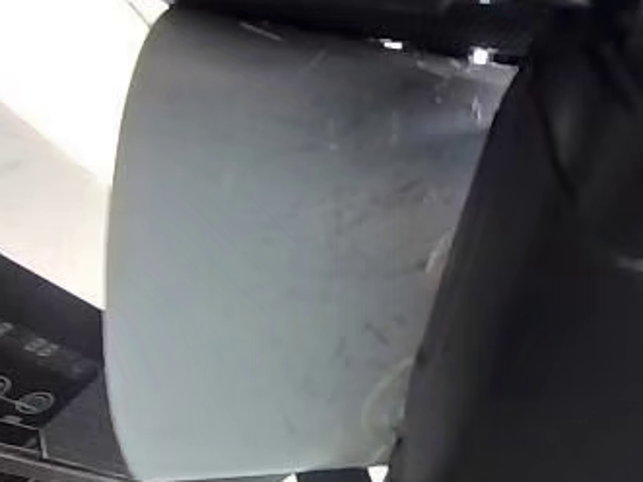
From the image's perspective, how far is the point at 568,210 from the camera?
0.049 meters

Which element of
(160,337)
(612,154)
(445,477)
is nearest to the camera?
(612,154)

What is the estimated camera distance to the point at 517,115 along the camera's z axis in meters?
0.056

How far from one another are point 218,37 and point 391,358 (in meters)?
0.051

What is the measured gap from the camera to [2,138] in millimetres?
193

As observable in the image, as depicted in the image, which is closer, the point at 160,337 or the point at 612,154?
the point at 612,154

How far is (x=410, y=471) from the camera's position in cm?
7.5

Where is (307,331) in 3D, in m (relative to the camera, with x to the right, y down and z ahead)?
(-0.002, 0.013, 0.087)

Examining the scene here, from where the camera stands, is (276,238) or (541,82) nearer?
(541,82)

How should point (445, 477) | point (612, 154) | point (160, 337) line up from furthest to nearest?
point (160, 337) > point (445, 477) > point (612, 154)

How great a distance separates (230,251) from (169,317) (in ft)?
0.041

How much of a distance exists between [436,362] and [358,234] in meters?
0.022

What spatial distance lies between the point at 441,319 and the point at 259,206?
0.030 m

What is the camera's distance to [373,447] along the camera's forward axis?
3.65 inches

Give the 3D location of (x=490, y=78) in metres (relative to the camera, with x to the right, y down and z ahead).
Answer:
(0.024, -0.023, 0.080)

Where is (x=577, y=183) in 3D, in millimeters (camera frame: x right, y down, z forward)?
(22, -5, 48)

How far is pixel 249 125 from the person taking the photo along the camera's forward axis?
0.268 ft

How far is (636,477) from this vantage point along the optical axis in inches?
2.26

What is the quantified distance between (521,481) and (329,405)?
3.5 centimetres

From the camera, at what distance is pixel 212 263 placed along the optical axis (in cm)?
8.5

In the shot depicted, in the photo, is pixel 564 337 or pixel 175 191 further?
pixel 175 191

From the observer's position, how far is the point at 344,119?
0.265 ft

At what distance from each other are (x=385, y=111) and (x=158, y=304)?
0.040m
